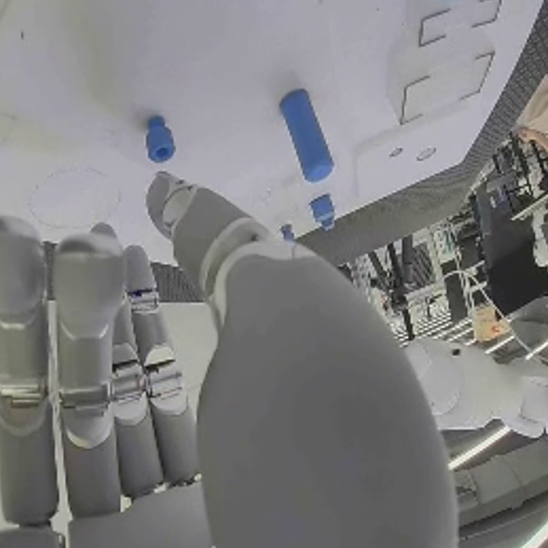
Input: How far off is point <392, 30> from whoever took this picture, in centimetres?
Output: 13.6 centimetres
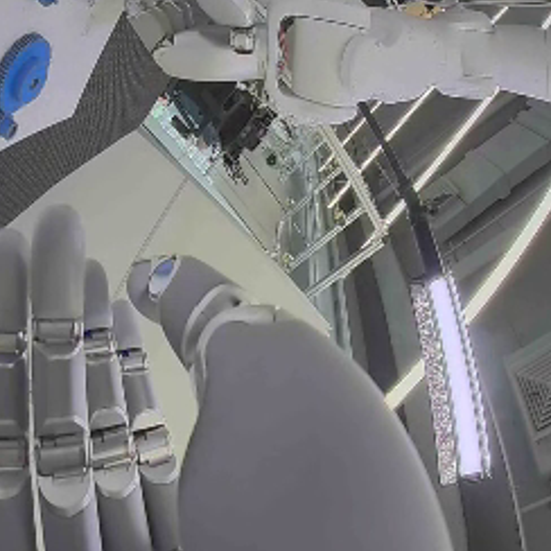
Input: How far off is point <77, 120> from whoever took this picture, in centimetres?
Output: 38.5 centimetres
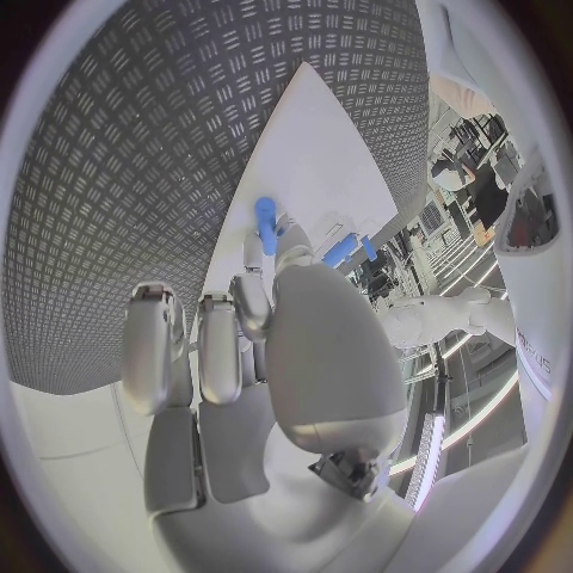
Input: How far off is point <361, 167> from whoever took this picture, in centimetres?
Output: 12.3 centimetres
